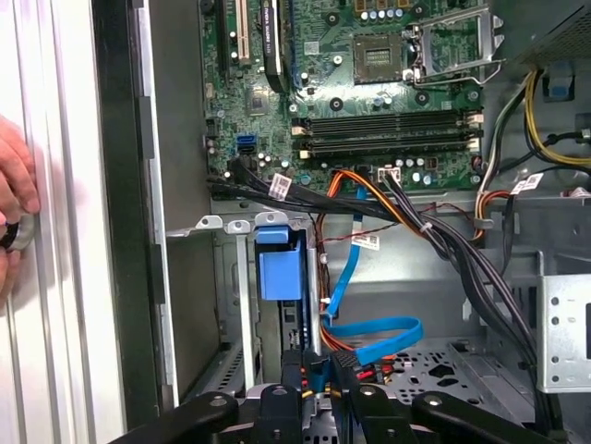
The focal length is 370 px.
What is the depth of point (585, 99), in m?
0.318
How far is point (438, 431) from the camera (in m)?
0.106
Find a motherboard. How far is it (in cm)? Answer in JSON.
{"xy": [312, 94], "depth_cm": 32.9}
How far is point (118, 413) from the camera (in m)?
0.385
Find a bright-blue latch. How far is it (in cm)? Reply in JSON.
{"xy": [280, 265], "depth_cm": 19.8}
